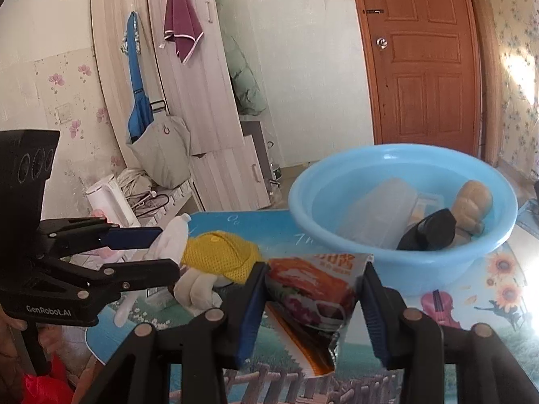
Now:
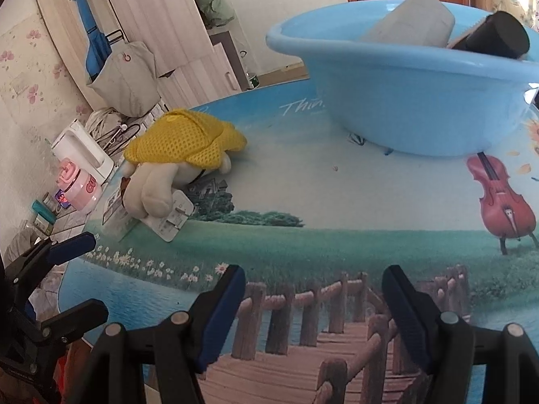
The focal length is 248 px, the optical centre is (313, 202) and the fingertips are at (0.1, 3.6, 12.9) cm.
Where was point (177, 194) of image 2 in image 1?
[214, 296]
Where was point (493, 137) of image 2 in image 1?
[448, 278]
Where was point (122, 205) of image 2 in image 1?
[169, 291]
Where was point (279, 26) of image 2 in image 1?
[297, 183]
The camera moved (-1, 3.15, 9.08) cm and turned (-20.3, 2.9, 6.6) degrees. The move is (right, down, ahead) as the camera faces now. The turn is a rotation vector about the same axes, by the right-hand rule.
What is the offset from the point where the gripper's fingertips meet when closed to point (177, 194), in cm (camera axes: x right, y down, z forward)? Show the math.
Match in image 1: (214, 296)
Lens distortion: too large to triangulate
Depth ~ 16.9 cm
Right of the camera ~ -10.4 cm
Down from the camera ~ -0.6 cm
From the fingertips = (right, down, depth) - fingertips = (-10.4, -0.6, 16.9) - (0.1, 3.6, 12.9) = (-10.5, -4.2, 4.0) cm
Between the fingers? no
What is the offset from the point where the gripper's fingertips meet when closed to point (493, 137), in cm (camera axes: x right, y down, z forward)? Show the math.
Match in image 1: (448, 278)
Lens distortion: too large to triangulate
Depth ~ 13.4 cm
Right of the camera ~ 12.5 cm
Down from the camera ~ -4.5 cm
From the fingertips = (right, down, depth) - fingertips = (12.5, -4.5, 13.4) - (0.1, 3.6, 12.9) = (12.4, -8.1, 0.5) cm
Between the fingers? no
